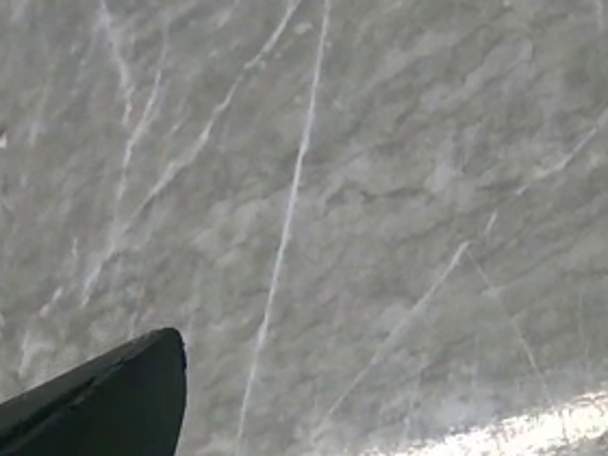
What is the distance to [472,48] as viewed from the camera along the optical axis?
1.052ft

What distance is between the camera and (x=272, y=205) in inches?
14.21

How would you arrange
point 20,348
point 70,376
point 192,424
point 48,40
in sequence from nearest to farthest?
point 70,376 → point 192,424 → point 20,348 → point 48,40

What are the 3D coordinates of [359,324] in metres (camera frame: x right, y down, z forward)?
(0.021, 0.036, 0.319)

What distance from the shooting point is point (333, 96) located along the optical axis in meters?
0.357

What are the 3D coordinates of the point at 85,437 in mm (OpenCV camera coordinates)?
(-28, 27, 117)

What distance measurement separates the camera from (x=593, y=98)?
0.283 meters

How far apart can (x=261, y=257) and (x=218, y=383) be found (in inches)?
2.11

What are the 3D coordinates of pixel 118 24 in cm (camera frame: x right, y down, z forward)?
(-9.2, -10.3, 46.0)

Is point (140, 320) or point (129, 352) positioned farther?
point (140, 320)

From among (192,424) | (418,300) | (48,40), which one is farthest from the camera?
(48,40)

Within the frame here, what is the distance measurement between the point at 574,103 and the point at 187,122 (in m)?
0.189

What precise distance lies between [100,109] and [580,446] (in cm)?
29.7

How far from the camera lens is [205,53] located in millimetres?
413

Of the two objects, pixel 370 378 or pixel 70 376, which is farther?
pixel 370 378

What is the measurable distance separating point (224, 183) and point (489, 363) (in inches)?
6.02

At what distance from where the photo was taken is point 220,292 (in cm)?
36.7

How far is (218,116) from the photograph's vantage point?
0.396m

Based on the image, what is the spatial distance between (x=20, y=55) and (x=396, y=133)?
10.43 inches

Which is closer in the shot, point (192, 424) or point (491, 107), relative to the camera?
point (491, 107)

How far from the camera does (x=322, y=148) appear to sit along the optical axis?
353 mm

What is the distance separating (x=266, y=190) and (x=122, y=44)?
13.7cm

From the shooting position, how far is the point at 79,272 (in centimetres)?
42.5
